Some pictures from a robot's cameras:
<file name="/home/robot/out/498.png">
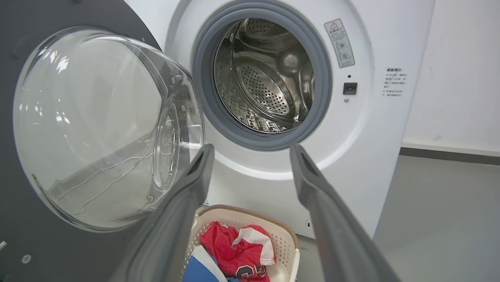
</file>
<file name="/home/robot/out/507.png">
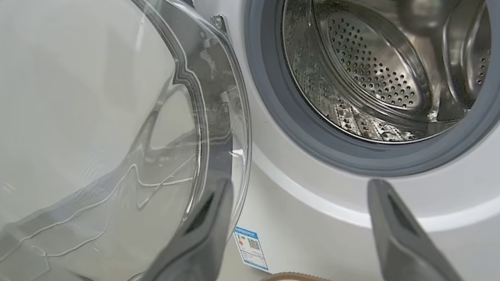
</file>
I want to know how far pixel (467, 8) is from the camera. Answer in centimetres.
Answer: 62.8 centimeters
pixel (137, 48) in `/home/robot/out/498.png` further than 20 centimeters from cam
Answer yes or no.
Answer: Yes
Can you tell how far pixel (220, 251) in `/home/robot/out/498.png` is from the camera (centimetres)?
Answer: 50.8 centimeters
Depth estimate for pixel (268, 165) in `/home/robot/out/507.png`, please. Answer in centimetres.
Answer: 58.4 centimeters
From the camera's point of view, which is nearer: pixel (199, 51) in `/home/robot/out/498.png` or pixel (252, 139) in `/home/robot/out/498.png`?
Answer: Pixel (199, 51) in `/home/robot/out/498.png`
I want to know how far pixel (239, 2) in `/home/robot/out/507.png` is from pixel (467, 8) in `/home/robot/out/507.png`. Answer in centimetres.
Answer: 45.4 centimeters
